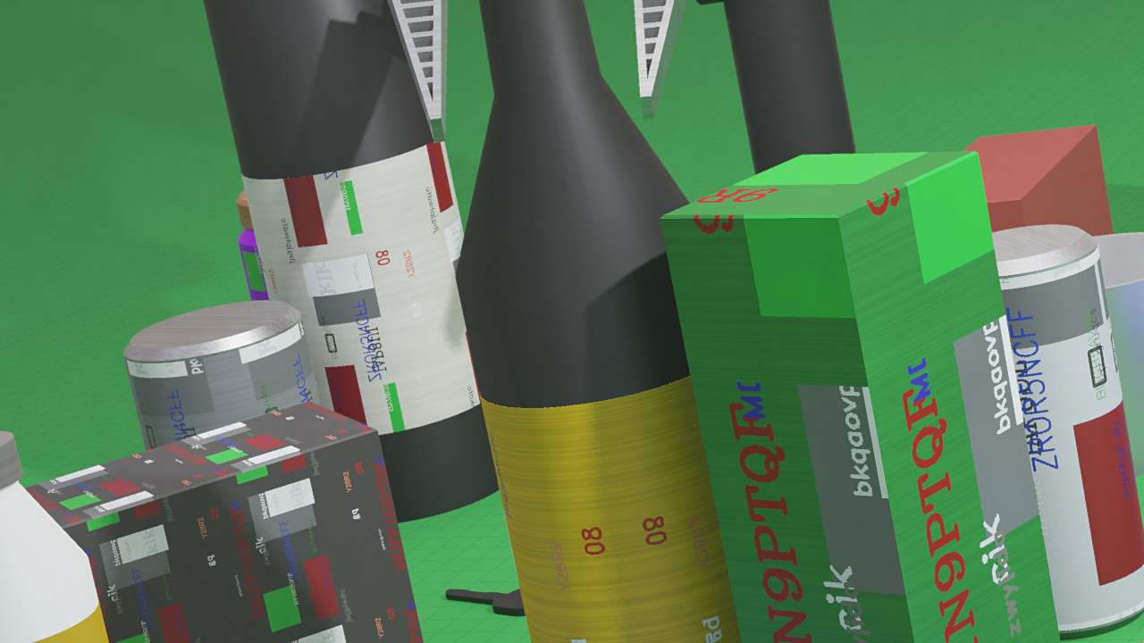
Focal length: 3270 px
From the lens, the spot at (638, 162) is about 947 millimeters away.
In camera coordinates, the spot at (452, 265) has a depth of 1394 millimeters.
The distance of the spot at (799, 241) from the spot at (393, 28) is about 517 millimeters.
